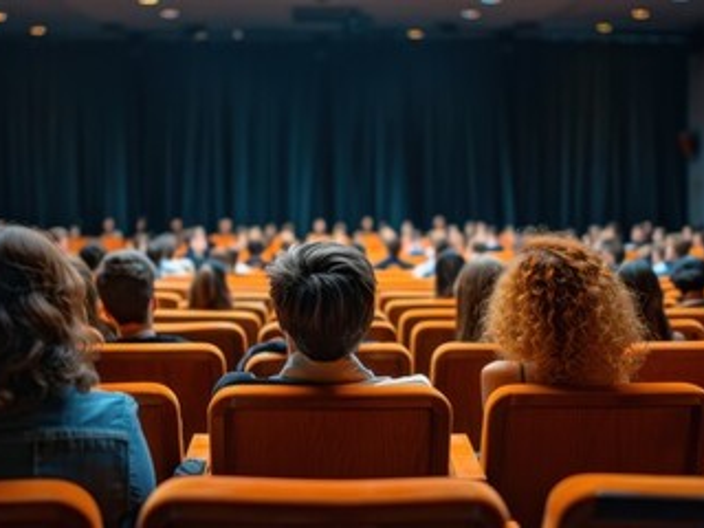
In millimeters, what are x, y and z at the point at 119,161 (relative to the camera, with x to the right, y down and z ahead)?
(-3922, -1727, 21314)

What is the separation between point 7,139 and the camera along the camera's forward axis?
20.9m

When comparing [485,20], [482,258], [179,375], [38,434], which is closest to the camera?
[38,434]

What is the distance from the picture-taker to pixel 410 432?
99.3 inches

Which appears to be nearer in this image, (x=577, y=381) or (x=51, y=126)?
(x=577, y=381)

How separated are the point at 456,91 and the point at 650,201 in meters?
3.72

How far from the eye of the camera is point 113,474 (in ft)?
7.00

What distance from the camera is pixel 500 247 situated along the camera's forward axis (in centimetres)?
1660

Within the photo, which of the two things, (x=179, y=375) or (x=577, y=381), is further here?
(x=179, y=375)

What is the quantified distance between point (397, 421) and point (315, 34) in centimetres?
1858

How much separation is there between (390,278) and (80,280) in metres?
8.46

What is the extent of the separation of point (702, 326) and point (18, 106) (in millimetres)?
17596

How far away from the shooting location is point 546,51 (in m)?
21.1

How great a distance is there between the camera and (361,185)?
21839mm

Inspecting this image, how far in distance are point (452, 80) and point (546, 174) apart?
7.44 ft

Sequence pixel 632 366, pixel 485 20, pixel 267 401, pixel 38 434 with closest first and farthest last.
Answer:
1. pixel 38 434
2. pixel 267 401
3. pixel 632 366
4. pixel 485 20

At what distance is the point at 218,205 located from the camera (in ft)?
71.2

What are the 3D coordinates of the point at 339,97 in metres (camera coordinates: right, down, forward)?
(-0.21, -2.84, 21.69)

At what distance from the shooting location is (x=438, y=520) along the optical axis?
5.54 ft

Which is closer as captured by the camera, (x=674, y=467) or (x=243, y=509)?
(x=243, y=509)

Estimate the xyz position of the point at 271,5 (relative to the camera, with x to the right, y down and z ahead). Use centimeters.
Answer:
(-113, -362, 1774)

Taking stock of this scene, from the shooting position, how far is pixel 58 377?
2146 millimetres

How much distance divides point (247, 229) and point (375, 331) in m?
16.1
